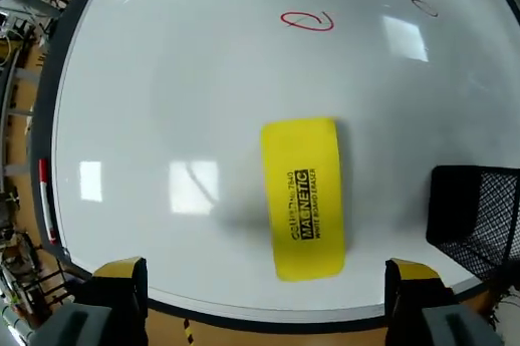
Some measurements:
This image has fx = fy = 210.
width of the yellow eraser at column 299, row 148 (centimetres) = 4.7
